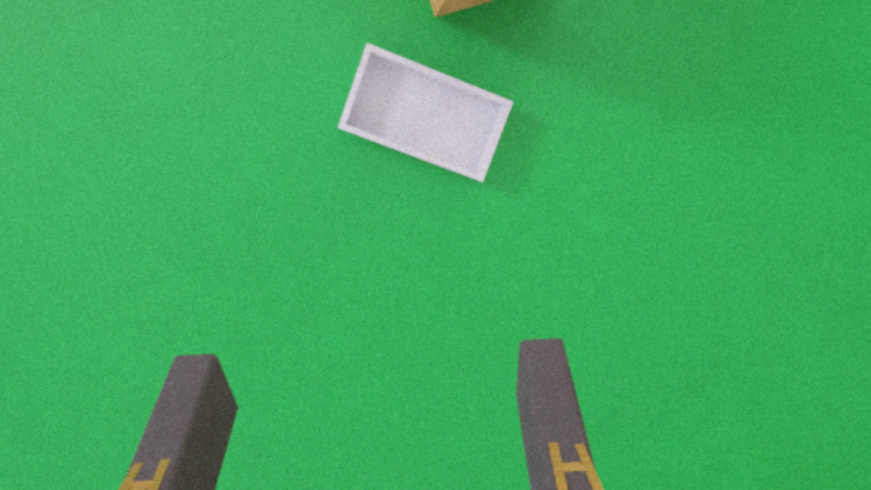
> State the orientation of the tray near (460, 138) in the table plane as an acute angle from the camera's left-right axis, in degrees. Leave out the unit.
21
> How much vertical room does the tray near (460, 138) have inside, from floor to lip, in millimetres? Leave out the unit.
9
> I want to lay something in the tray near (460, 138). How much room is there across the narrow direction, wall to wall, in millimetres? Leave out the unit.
32
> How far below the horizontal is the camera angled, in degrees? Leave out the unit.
78
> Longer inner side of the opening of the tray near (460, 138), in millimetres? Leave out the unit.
62
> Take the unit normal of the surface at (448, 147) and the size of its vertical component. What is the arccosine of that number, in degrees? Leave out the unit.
0
